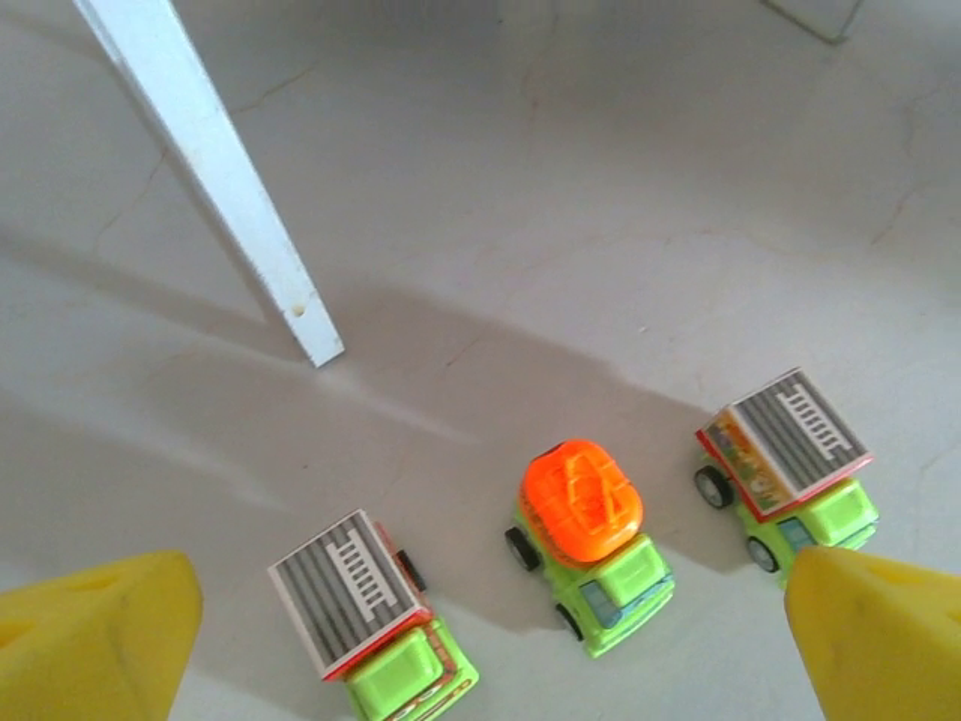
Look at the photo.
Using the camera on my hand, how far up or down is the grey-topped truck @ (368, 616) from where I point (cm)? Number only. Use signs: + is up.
-3.8

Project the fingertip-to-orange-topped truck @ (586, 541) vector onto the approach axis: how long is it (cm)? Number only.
3.9

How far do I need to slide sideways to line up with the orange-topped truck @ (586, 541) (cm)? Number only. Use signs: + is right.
+2.3

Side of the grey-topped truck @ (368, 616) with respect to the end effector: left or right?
left

